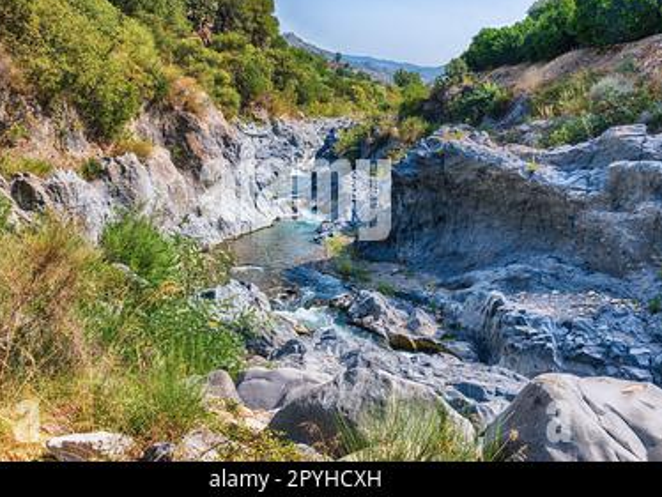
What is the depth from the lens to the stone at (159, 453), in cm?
316.6
